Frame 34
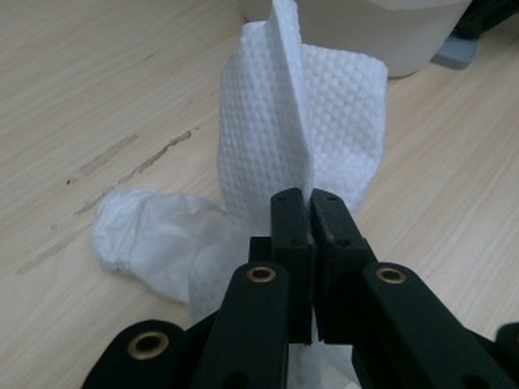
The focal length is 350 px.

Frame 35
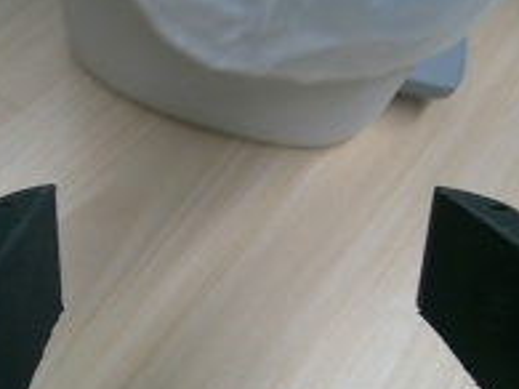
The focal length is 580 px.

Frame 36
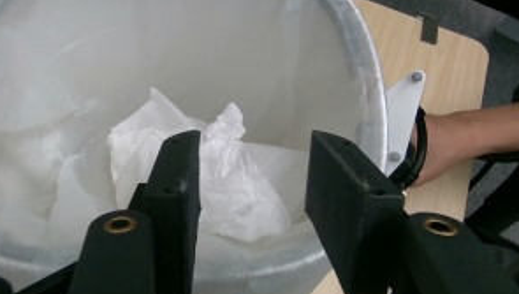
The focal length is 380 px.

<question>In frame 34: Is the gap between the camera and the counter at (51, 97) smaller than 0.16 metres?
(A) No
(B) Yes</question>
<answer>(A)</answer>
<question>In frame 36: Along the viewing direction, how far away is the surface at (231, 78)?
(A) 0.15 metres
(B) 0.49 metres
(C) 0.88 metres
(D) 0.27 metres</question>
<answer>(D)</answer>
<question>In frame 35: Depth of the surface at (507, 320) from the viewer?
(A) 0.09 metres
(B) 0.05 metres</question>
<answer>(A)</answer>
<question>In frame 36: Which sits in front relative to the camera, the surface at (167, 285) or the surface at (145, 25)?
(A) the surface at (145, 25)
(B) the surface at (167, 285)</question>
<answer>(B)</answer>
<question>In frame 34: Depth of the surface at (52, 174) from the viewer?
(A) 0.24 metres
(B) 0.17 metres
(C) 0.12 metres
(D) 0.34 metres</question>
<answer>(A)</answer>
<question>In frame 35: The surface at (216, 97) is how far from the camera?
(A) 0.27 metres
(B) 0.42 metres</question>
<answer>(A)</answer>
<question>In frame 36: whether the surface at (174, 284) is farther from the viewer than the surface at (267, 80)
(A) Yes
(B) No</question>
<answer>(B)</answer>
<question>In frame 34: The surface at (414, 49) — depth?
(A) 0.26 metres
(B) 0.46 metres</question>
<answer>(A)</answer>
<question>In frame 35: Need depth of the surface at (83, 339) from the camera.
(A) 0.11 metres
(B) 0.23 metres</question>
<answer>(B)</answer>
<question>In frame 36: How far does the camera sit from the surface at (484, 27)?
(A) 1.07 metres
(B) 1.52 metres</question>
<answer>(B)</answer>
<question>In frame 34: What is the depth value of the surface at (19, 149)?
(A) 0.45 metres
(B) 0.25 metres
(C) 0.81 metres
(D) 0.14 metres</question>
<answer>(B)</answer>
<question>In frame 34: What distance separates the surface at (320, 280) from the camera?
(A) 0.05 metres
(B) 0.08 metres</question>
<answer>(B)</answer>
